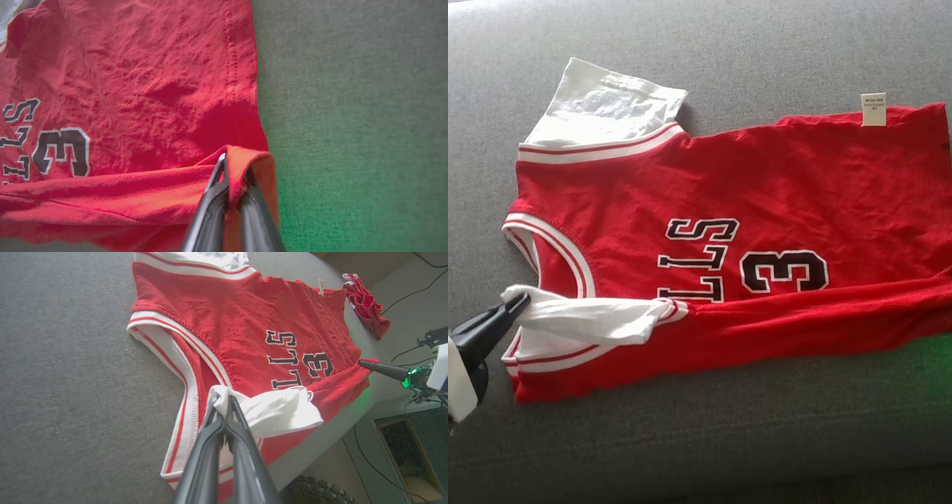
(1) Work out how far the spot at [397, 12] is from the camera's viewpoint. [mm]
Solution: Approximately 94 millimeters.
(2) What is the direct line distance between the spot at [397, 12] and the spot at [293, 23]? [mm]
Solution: Somewhere around 52 millimeters.
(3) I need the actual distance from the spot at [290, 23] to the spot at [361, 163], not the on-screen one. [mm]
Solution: About 90 millimeters.
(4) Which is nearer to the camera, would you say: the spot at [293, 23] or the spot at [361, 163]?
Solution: That's the spot at [361, 163].
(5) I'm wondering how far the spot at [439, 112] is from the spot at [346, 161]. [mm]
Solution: That's roughly 47 millimeters.
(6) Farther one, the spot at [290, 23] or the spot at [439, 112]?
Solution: It's the spot at [290, 23].
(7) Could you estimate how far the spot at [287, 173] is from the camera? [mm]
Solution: About 107 millimeters from the camera.
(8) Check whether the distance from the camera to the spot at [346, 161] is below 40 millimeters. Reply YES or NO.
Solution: NO
